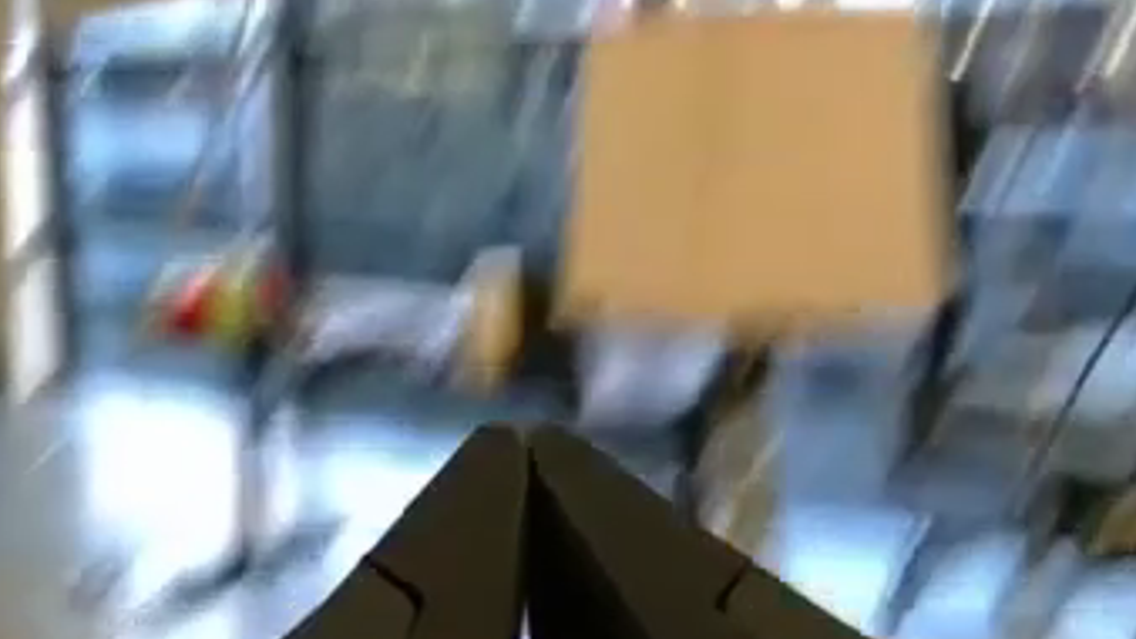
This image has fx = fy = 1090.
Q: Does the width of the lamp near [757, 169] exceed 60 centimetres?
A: No.
